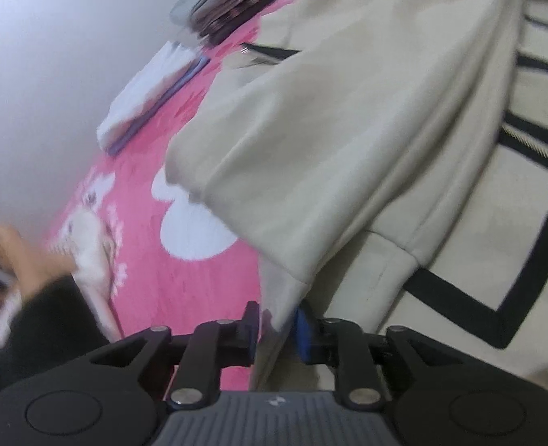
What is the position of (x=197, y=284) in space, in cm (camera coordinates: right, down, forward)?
(-6.1, 4.8, 23.0)

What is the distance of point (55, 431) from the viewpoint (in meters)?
0.037

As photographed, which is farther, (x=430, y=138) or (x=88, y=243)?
(x=88, y=243)

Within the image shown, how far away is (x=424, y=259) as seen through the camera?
134 millimetres

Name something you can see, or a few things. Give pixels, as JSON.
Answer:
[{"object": "creased beige jacket", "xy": [355, 143]}]

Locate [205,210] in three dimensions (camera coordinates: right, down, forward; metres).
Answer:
(-0.063, -0.012, 0.272)

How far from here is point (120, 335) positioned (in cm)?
25.8

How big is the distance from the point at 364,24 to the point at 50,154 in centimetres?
170.5

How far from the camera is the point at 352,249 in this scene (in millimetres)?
158

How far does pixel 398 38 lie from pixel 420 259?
0.194 metres

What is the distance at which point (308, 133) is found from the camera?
18.9 cm

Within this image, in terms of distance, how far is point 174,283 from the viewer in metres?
0.246

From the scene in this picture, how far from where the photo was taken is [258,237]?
0.170 m

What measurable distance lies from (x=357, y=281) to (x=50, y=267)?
39.1 centimetres

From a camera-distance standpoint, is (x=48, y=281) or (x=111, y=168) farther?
(x=111, y=168)

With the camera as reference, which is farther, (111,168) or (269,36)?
(111,168)

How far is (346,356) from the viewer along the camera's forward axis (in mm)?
78

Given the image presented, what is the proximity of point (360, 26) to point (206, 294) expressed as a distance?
273 millimetres
